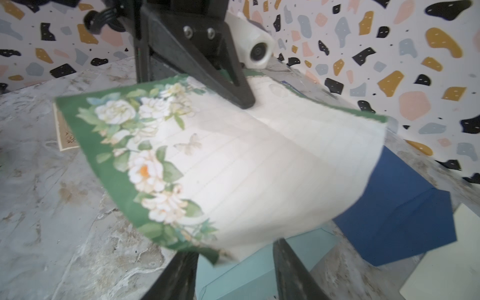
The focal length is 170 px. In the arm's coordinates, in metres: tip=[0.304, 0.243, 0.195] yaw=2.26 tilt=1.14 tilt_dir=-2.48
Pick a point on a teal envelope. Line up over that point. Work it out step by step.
Teal envelope: at (244, 280)
Spot straight below the gripper: (231, 273)
Error right in the image ≈ 0.018 m
Error up in the image ≈ -0.007 m
Image right, in the arm's axes = (cos(yaw), sin(yaw)) = (cos(2.26), sin(2.26)) = (-0.636, 0.772)
Image up, in the arm's axes = (-sin(yaw), cos(yaw)) = (-0.772, -0.636)
Move = error right × image right + error up × image up = 0.018 × (-0.636, 0.772) + (-0.007) × (-0.772, -0.636) = (-0.006, 0.018) m
Target = tip + move = (0.304, 0.243) + (-0.006, 0.018) = (0.298, 0.261) m
Distance to move = √((-0.006)² + 0.018²) = 0.019 m
Already lined up (within 0.02 m)? 0.019 < 0.02, so yes
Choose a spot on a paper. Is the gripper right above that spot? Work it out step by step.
Paper: at (220, 178)
Spot straight below the gripper: (231, 273)
Error right in the image ≈ -0.010 m
Error up in the image ≈ 0.018 m
Image right, in the arm's axes = (cos(yaw), sin(yaw)) = (cos(2.26), sin(2.26)) = (-0.636, 0.772)
Image up, in the arm's axes = (-sin(yaw), cos(yaw)) = (-0.772, -0.636)
Move = error right × image right + error up × image up = -0.010 × (-0.636, 0.772) + 0.018 × (-0.772, -0.636) = (-0.008, -0.019) m
Target = tip + move = (0.304, 0.243) + (-0.008, -0.019) = (0.296, 0.224) m
Distance to move = √((-0.008)² + (-0.019)²) = 0.021 m
Lined up (within 0.02 m)? 0.021 ≥ 0.02, so no
